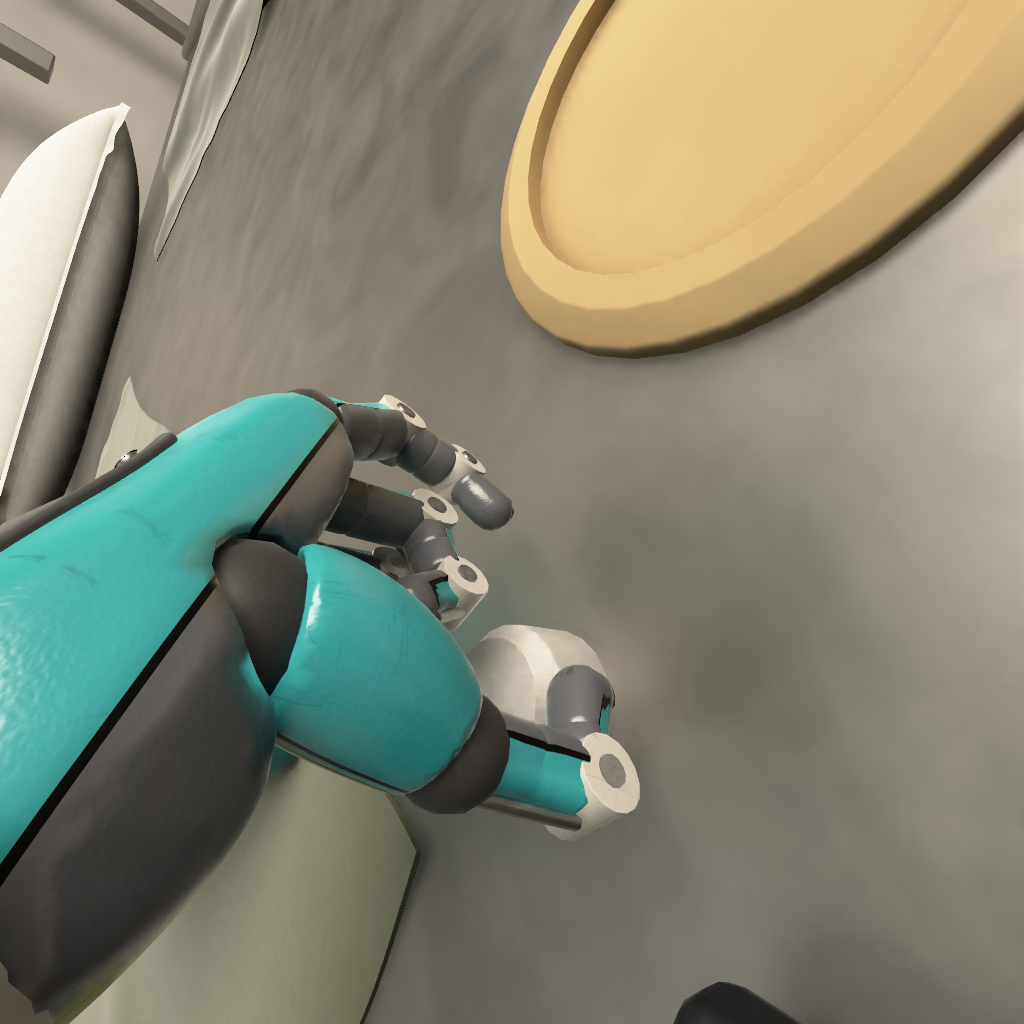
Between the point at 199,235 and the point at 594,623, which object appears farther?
the point at 199,235

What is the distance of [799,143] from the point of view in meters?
0.109

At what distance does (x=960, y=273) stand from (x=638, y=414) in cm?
5.7

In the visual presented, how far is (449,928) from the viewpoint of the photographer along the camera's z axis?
0.132 meters

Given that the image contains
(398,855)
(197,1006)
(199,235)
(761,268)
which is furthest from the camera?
(199,235)

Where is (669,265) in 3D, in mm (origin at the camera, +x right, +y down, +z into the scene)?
(32, -50, 119)

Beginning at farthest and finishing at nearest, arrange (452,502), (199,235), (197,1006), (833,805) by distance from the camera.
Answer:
(199,235)
(197,1006)
(452,502)
(833,805)

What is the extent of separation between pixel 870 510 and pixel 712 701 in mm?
40

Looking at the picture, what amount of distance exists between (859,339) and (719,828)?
0.271 ft

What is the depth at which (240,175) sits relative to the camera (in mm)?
517

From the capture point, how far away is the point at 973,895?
7.1cm

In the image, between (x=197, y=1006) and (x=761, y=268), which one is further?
(x=197, y=1006)

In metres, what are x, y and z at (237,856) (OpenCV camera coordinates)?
(-0.101, 0.126, 0.214)

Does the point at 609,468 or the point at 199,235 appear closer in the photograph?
the point at 609,468

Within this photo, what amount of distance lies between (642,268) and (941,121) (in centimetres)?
5.6

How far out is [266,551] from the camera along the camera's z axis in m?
0.058

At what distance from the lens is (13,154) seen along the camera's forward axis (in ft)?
5.073

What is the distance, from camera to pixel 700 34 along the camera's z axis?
0.136 m

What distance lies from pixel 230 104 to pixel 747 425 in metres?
0.792

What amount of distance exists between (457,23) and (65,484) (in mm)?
978

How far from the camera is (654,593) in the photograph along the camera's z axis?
4.45 inches

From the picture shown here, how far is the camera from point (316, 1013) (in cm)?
15.7

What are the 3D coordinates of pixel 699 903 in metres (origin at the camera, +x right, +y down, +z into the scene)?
(0.030, 0.063, 0.094)
